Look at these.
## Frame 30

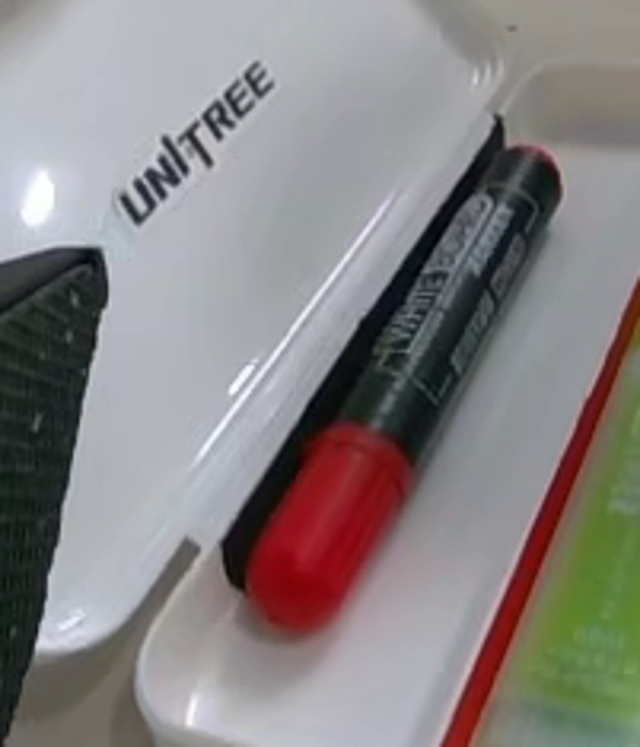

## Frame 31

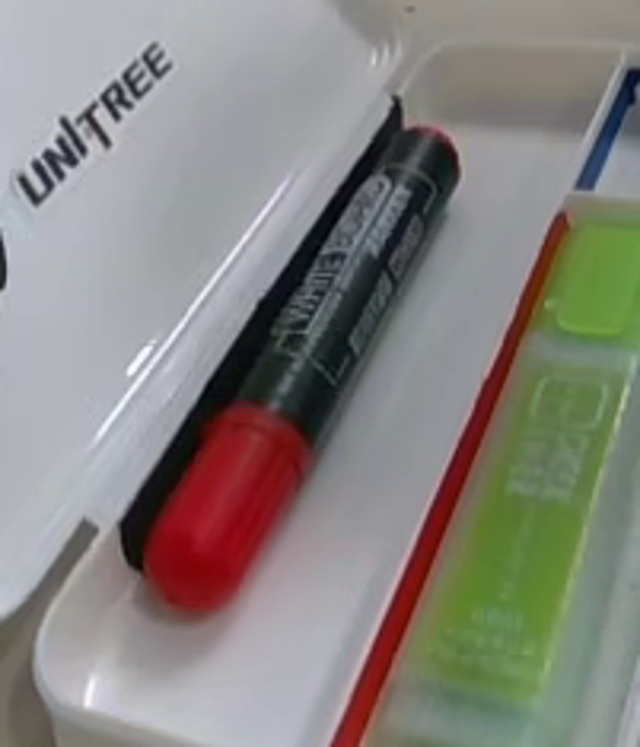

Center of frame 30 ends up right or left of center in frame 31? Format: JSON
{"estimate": "left"}
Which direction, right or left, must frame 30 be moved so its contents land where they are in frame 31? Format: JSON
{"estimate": "left"}
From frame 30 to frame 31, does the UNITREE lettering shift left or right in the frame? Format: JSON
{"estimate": "left"}
